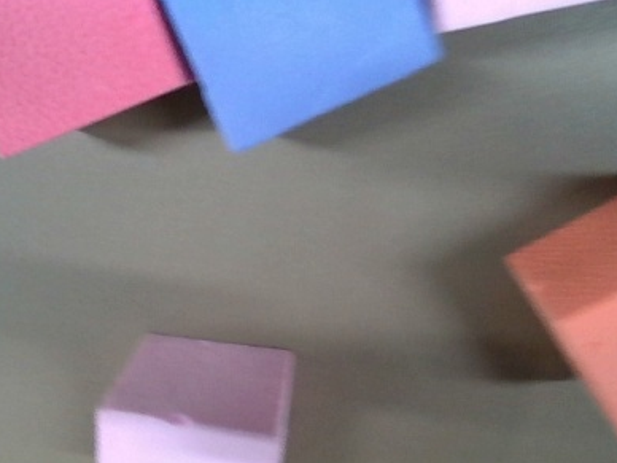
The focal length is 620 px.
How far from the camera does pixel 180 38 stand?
168 mm

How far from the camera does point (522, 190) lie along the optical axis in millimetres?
230

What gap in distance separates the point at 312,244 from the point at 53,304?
0.371ft

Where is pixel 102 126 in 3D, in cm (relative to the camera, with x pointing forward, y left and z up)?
(23.0, 7.8, 4.0)

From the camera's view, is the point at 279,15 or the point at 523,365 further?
the point at 523,365

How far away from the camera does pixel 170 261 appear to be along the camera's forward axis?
24.3 centimetres

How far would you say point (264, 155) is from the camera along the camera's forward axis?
0.230m

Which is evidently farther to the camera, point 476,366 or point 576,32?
point 476,366

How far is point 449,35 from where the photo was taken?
0.710ft

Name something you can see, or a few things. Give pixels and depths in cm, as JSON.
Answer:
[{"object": "pink block", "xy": [194, 444], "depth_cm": 19.9}]

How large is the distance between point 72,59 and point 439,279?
0.151 metres

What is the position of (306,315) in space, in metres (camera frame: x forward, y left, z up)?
(0.247, 0.001, -0.034)

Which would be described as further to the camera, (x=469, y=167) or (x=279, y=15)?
(x=469, y=167)

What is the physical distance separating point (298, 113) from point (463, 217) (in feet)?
0.304

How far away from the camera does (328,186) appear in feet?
0.762

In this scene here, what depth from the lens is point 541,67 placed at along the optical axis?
218 millimetres

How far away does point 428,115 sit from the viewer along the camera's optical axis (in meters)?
0.224

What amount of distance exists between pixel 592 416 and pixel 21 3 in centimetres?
25.1
